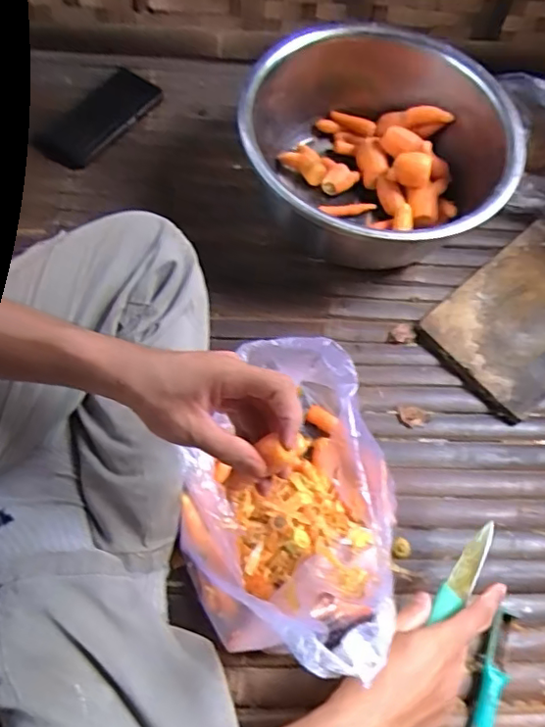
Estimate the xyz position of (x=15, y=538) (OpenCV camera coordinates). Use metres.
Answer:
(-0.202, 0.137, 0.441)

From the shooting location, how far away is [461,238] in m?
0.73

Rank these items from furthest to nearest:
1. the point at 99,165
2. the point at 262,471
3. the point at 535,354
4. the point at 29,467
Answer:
1. the point at 99,165
2. the point at 535,354
3. the point at 29,467
4. the point at 262,471

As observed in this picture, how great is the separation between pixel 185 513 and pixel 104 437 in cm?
9.9

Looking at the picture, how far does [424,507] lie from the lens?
57.3 cm

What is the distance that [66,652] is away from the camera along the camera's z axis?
398mm

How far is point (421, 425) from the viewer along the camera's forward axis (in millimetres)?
610

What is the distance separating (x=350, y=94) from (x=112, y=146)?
35.6cm

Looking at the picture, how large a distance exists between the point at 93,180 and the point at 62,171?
4.2 centimetres

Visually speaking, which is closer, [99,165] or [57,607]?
[57,607]

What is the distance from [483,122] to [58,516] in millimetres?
666

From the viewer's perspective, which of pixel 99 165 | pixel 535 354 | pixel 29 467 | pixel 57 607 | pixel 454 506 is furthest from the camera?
pixel 99 165

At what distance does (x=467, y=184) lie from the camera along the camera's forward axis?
0.80m

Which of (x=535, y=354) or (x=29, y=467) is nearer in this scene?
(x=29, y=467)

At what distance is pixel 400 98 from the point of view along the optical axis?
78.3cm

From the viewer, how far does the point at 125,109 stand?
0.77m

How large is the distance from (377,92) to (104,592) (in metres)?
0.73

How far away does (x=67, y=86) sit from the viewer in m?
0.78

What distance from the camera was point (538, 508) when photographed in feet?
1.91

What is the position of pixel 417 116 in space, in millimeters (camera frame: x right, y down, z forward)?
(183, -312, 710)

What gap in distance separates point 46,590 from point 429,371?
1.454 feet

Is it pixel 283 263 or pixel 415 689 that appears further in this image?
pixel 283 263

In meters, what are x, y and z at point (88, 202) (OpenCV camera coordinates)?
(-0.229, -0.201, 0.701)
